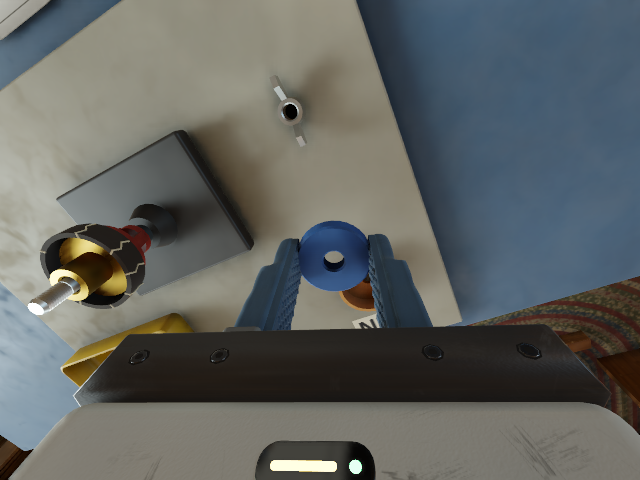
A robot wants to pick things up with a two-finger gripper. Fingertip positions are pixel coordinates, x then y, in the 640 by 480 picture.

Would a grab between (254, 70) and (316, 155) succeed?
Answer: Yes

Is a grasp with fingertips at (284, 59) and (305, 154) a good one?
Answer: Yes

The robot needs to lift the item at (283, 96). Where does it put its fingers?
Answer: [[266, 116], [319, 105]]

